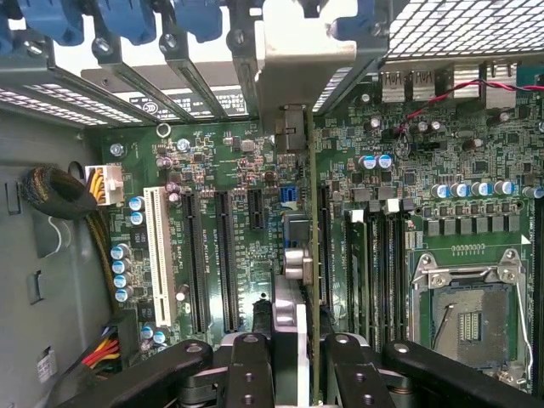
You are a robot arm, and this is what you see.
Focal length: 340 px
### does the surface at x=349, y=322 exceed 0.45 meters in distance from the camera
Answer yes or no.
no

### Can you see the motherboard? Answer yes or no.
yes

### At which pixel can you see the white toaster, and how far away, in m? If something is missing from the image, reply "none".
none

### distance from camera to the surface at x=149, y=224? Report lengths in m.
about 0.200 meters

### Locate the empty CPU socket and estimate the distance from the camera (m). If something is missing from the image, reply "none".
x=467, y=314, 0.219 meters

